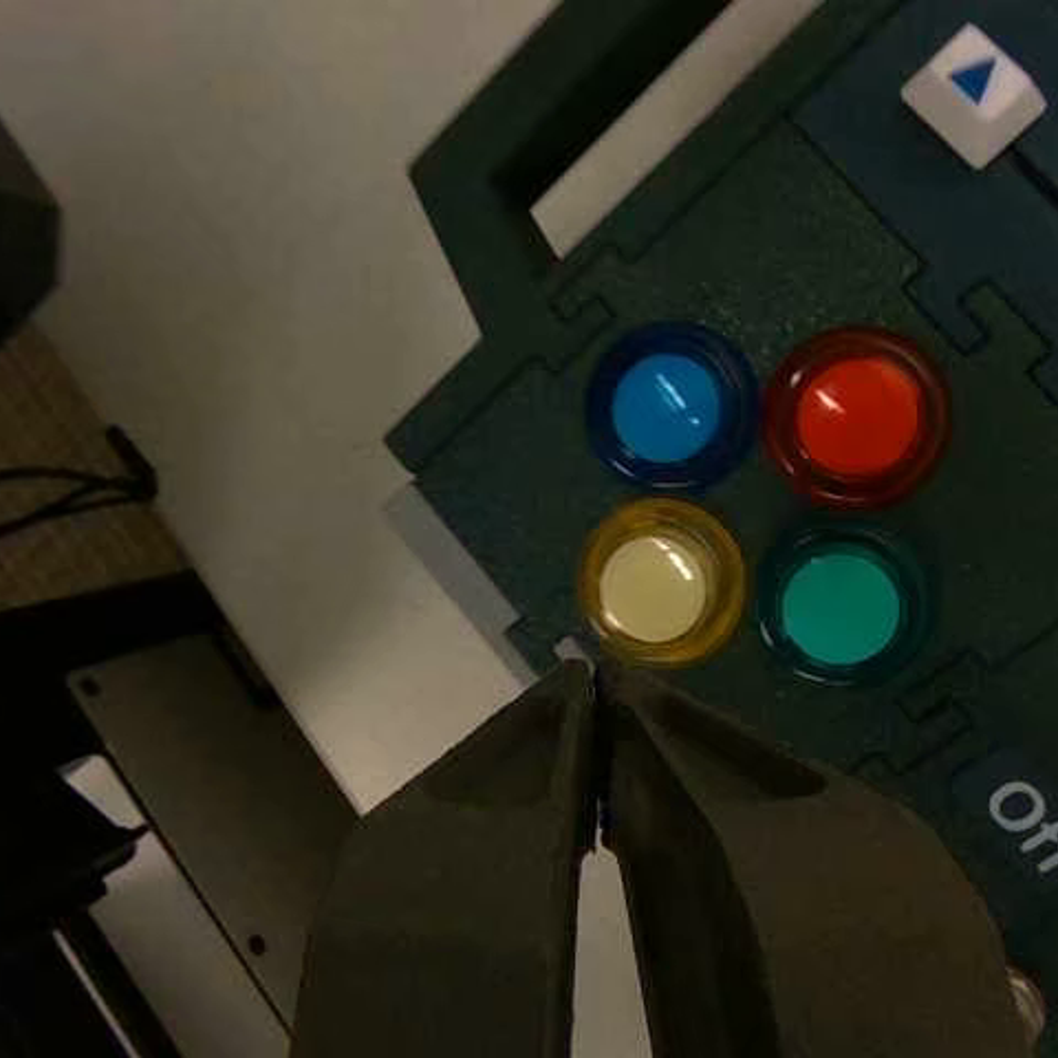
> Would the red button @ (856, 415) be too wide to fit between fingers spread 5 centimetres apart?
no
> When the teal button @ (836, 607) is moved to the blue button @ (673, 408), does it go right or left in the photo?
left
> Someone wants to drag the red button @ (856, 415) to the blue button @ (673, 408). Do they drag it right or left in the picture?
left
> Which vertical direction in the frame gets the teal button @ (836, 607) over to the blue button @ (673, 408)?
up
